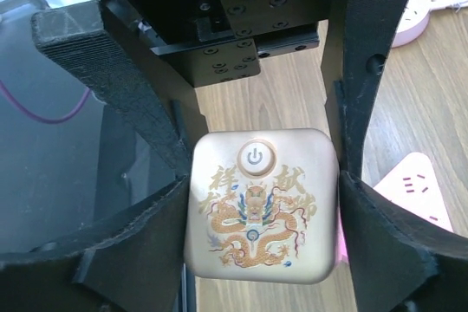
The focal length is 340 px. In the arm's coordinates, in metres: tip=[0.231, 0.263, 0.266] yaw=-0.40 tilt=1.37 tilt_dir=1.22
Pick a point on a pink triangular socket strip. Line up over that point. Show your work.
Pink triangular socket strip: pixel (411, 186)
Spot straight below the gripper: (267, 181)
Offset right in the image ≈ 0.086 m
Offset up in the image ≈ 0.059 m
Image right, in the arm's axes = (cos(yaw), sin(yaw)) = (cos(-0.40), sin(-0.40)) = (0.921, -0.389)
Image up, in the arm's axes = (-sin(yaw), cos(yaw)) = (0.389, 0.921)
Move = offset right × image right + offset up × image up = 0.086 × (0.921, -0.389) + 0.059 × (0.389, 0.921) = (0.102, 0.021) m
Goal = tip + move = (0.231, 0.263) + (0.102, 0.021) = (0.333, 0.284) m
Length of the move = √(0.102² + 0.021²) = 0.104 m
Already lined up (within 0.02 m)? 0.104 ≥ 0.02, so no
